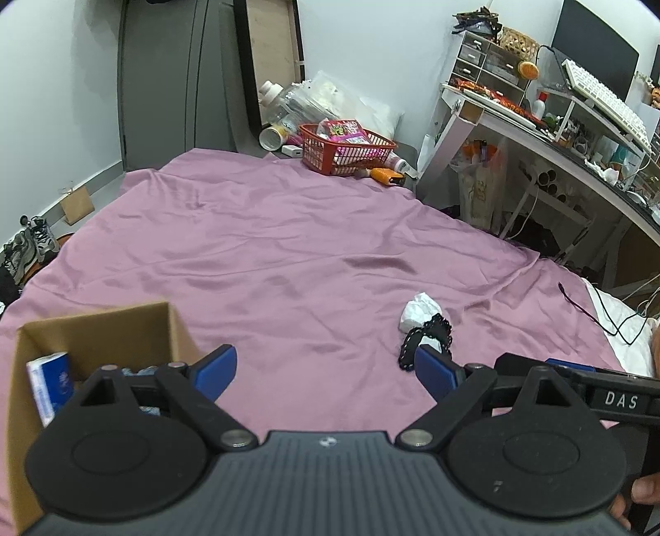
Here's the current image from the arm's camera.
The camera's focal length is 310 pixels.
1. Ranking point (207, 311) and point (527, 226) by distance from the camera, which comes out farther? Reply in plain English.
Probably point (527, 226).
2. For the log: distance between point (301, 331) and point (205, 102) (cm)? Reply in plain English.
They're about 113.1cm apart.
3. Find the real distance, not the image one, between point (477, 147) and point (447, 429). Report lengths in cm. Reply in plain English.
Estimated: 93.7cm.
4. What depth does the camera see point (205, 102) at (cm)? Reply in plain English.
The camera is 102.5cm from point (205, 102).
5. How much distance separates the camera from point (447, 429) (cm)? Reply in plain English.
It's roughly 6.2cm from the lens.
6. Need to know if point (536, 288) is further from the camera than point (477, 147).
nope
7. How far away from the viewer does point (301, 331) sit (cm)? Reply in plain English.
31.8cm or so.
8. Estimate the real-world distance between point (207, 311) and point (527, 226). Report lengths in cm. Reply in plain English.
My estimate is 103.3cm.
